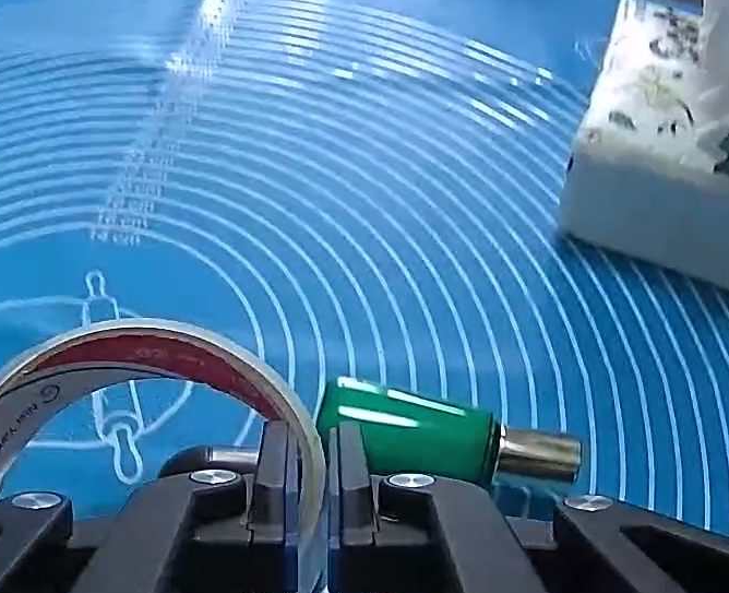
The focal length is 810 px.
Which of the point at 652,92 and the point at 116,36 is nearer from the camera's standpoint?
the point at 652,92

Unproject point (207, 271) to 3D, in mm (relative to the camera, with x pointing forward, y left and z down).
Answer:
(296, 58, -9)

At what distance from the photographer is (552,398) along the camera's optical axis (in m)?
0.266

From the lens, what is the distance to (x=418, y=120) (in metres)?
0.368

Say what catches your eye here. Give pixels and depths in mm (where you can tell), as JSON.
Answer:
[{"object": "clear tape roll", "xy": [57, 399]}, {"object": "tissue box", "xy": [690, 169], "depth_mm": 277}, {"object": "blue mat", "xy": [319, 147], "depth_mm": 350}]

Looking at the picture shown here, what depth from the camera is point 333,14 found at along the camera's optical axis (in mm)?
434

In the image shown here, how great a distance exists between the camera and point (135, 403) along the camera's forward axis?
254mm

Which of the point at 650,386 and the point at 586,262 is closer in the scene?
the point at 650,386

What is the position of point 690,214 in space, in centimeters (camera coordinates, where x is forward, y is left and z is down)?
(28.7, -12.2, -3.0)

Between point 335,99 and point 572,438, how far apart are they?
0.687 ft

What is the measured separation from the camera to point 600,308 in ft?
0.966

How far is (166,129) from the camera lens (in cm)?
35.4

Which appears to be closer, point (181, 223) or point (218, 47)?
point (181, 223)

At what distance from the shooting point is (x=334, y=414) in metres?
0.229

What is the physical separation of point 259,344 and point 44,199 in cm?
12.1

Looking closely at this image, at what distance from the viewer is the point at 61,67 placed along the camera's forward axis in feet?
1.268

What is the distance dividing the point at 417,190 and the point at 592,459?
13.8 centimetres

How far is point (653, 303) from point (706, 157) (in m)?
0.059
